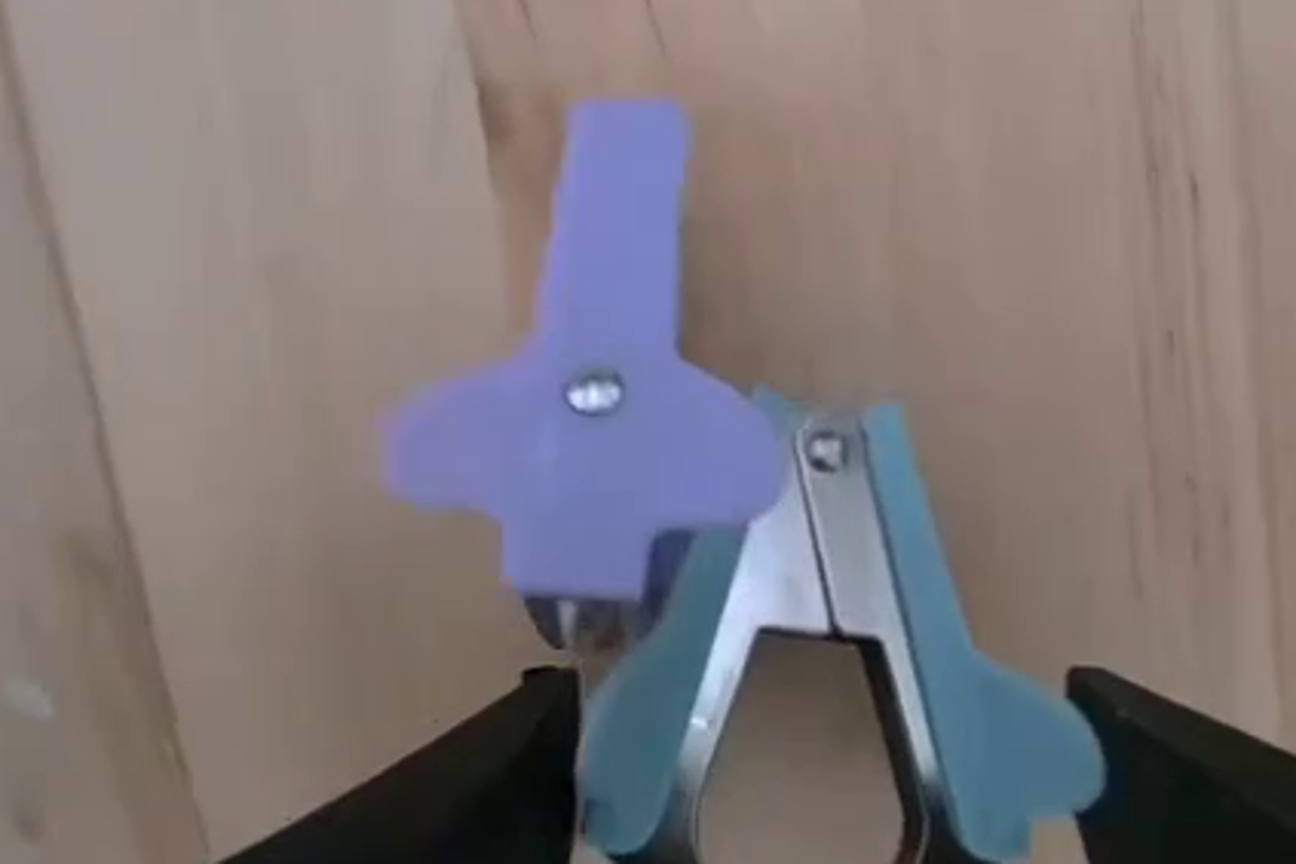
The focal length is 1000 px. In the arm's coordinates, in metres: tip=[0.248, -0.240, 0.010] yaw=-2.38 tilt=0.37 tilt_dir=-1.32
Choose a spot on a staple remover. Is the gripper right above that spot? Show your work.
Staple remover: pixel (985, 730)
Spot straight below the gripper: (799, 697)
Offset right in the image: about 0.012 m
Offset up in the image: about 0.001 m
Image right, in the arm's axes = (cos(yaw), sin(yaw)) = (cos(-2.38), sin(-2.38)) = (-0.724, -0.690)
Image up, in the arm's axes = (-sin(yaw), cos(yaw)) = (0.690, -0.724)
Move = offset right * image right + offset up * image up = 0.012 * (-0.724, -0.690) + 0.001 * (0.690, -0.724) = (-0.008, -0.009) m
Target = tip + move = (0.248, -0.240) + (-0.008, -0.009) = (0.240, -0.249) m
Length of the move = sqrt((-0.008)^2 + (-0.009)^2) = 0.012 m
Lined up (within 0.02 m)? 0.012 < 0.02, so yes
